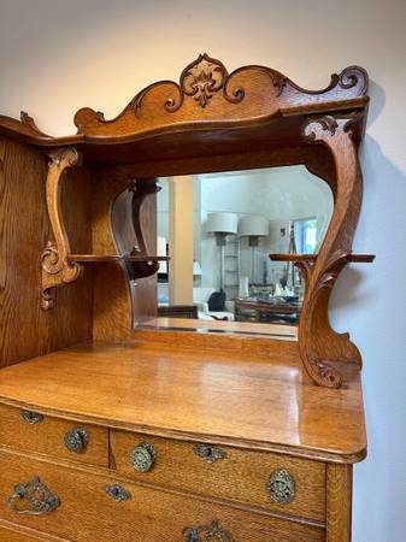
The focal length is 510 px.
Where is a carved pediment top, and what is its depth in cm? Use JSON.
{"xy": [222, 99], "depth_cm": 116.7}
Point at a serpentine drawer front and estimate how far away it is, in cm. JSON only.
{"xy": [224, 473], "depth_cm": 87.6}
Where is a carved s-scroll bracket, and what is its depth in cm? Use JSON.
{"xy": [330, 255], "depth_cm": 103.3}
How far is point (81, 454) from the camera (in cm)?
97.2
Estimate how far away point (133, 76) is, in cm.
136.6
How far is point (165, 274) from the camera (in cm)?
138.3
